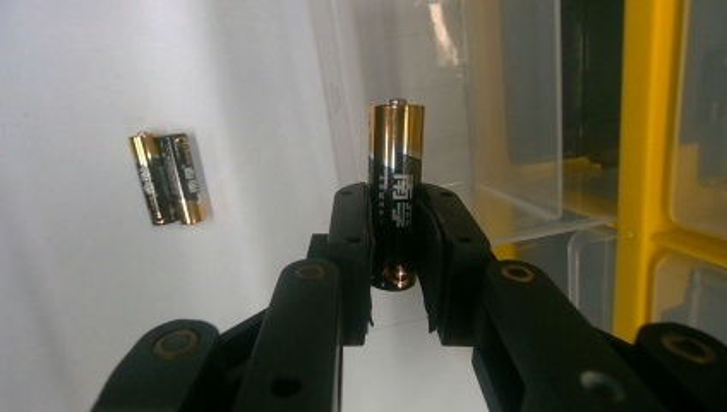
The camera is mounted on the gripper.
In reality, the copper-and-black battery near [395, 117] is 0.5 inches wide.
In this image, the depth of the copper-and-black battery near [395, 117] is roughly 3.9 inches.
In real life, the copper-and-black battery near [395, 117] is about 2.1 inches long.
